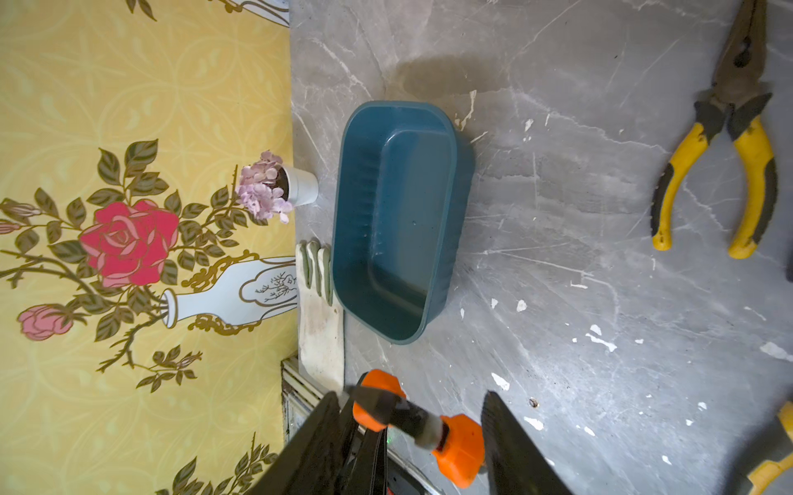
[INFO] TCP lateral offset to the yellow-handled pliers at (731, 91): 21.0 cm to the right
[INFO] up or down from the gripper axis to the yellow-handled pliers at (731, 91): up
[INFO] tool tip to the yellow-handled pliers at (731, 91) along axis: 14.3 cm
